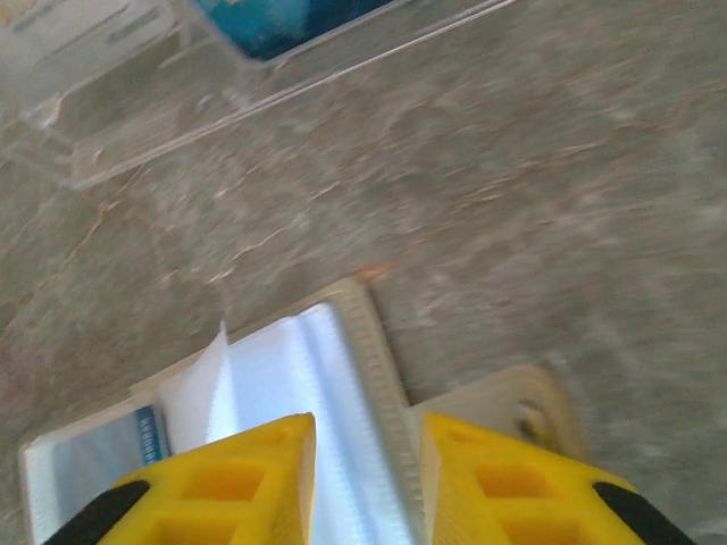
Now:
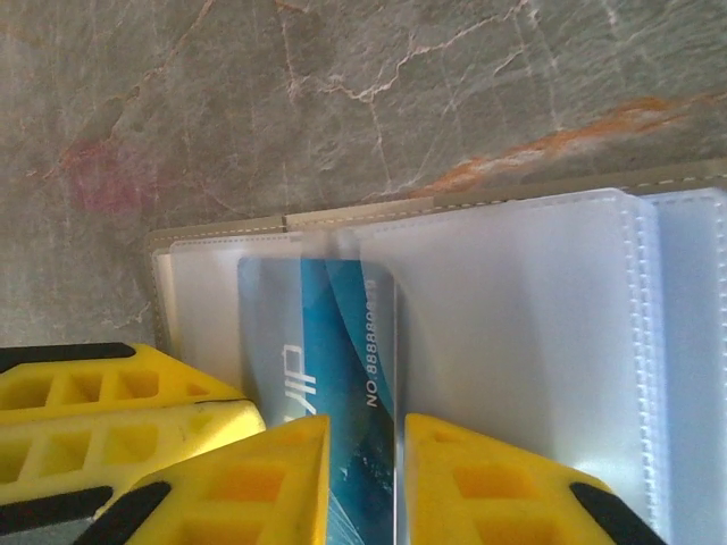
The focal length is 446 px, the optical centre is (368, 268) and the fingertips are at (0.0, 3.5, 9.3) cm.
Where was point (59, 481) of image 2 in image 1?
out of view
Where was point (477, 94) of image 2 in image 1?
[283, 271]
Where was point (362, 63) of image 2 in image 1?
[210, 259]
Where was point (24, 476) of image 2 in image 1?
out of view
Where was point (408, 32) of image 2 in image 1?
[237, 238]
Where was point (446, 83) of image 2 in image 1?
[265, 266]
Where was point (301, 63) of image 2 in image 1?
[168, 262]
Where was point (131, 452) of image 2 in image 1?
out of view
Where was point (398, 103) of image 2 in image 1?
[237, 282]
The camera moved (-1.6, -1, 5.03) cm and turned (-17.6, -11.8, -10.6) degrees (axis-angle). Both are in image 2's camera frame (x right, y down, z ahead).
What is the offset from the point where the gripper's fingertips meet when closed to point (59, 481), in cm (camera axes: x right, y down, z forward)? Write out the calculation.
Same point in image 1: out of view, so can't triangulate
Depth ≈ 8.6 cm
Right of the camera = (x - centre x) × depth / focal length = (59 - 368) × 8.6 / 446 = -6.0 cm
Down from the camera = (y - centre y) × depth / focal length = (481 - 268) × 8.6 / 446 = 4.1 cm
From the fingertips = (right, down, depth) - fingertips = (-6.0, 4.1, 8.6) - (0.0, 3.5, 9.3) = (-6.0, 0.6, -0.7) cm
Between the fingers? no
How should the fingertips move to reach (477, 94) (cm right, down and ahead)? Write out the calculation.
Same point in image 1: (283, 271)
Lens distortion: small
Corrected for the turn = (283, 271) rotated by (17.6, 11.8, 10.6) degrees = (388, 123)
Parallax in x = 388 - 477 = -89 px
Pixels from centre = 388 - 368 = 20 px
Depth = (focal length × move right - pixels from centre × move ahead) / parallax = (446 × (-1.6) - 20 × 5.03) / (-89) = (-713.6 - 100.6) / (-89) = -814.2 / (-89) = 9.1 cm
Right of the camera = (x - centre x) × depth / focal length = (477 - 368) × 9.1 / 446 = 2.2 cm
Down from the camera = (y - centre y) × depth / focal length = (94 - 268) × 9.1 / 446 = -3.6 cm
From the fingertips = (right, down, depth) - fingertips = (2.2, -3.6, 9.1) - (0.0, 3.5, 9.3) = (2.2, -7.1, -0.2) cm
Between the fingers? no
